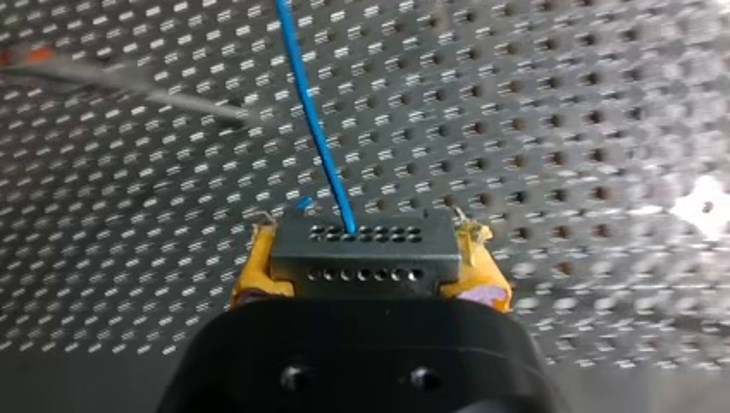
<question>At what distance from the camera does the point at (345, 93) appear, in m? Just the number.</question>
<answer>0.316</answer>
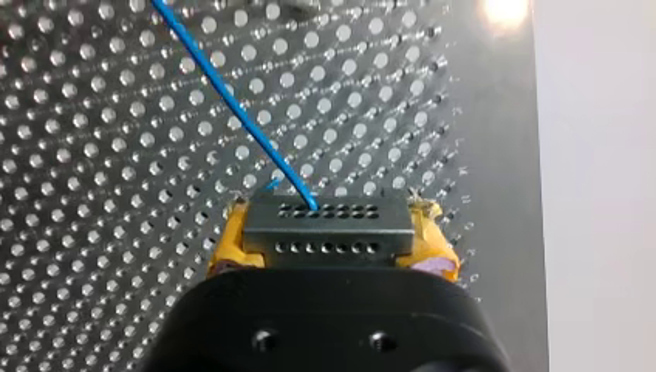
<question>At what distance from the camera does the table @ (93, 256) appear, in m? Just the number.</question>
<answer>0.342</answer>
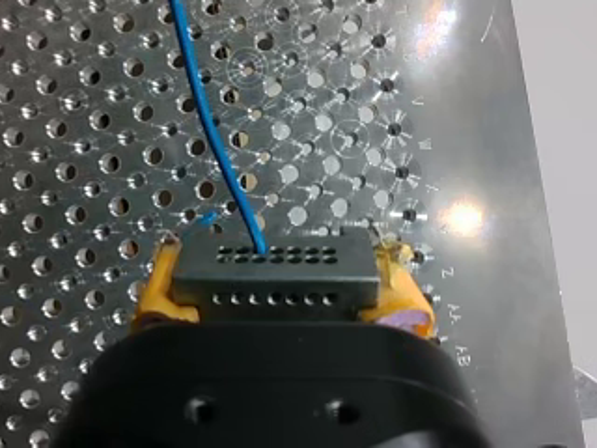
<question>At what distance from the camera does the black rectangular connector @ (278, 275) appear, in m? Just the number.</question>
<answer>0.116</answer>
